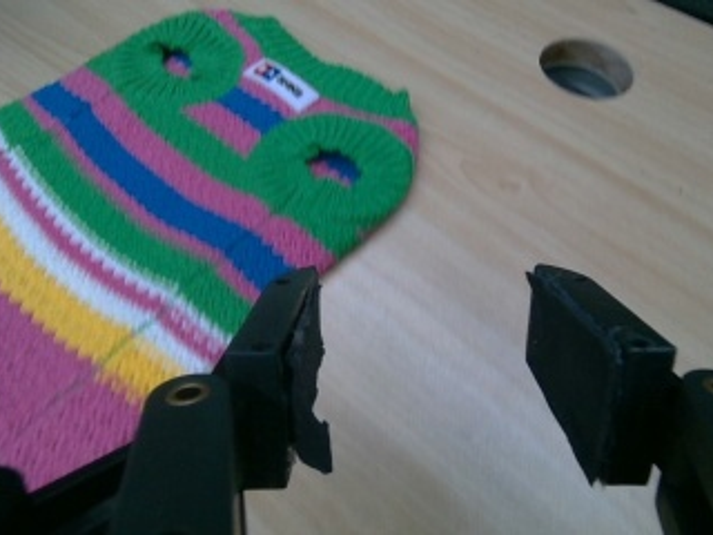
### Can you tell if the point at [370, 179] is more than 0.12 meters away from the camera? Answer yes or no.
yes

### Compute the depth of the white label located at [279, 79] in camera coordinates. Answer in metres. No need to be exact. Leave out the unit.
0.23

### Estimate the camera's range to the point at [83, 266]. Answer in metres. No need to be exact. Leave out the unit.
0.19

### hey which is further back, the point at [190, 96] or the point at [397, 411]
point at [190, 96]

### Tell me if the point at [375, 487] is nearer to the camera than 0.3 meters. Answer yes or no.
yes

### is the camera less than 0.4 meters away from the point at [114, 59]
Answer yes or no.
yes

### How far does the camera sit from the point at [23, 357]? Answer in metres. No need to be exact. Leave out the unit.
0.17

### Could you work out the distance between the point at [375, 487] and the white label located at [279, 79]? Answer in metres. No need to be exact. Leave out the unit.
0.18

